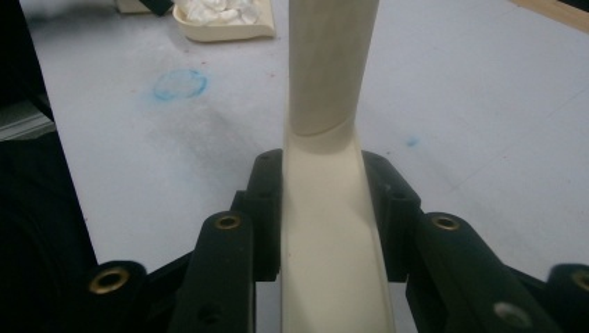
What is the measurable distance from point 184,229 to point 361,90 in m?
0.187

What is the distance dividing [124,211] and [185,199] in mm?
41

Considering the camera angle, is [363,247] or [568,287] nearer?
[568,287]

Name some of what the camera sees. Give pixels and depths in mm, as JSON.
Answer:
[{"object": "brush", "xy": [327, 208], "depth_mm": 87}]

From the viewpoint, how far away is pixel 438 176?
0.216 m

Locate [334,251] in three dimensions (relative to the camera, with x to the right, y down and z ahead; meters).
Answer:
(0.010, 0.022, 0.078)

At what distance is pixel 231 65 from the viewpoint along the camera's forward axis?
11.57 inches

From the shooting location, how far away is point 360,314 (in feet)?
0.223

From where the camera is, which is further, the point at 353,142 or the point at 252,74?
the point at 252,74

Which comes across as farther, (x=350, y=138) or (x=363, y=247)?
(x=350, y=138)

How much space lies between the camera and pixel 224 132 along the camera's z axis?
24.3cm

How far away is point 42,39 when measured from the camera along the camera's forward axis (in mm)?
329

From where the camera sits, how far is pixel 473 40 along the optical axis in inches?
12.45

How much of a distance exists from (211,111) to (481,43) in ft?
0.933

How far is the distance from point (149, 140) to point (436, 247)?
9.10 inches

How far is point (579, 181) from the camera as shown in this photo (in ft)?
0.701

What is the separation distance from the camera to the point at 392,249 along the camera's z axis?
0.263 ft

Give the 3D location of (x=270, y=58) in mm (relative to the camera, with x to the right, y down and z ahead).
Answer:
(-23, -107, 299)
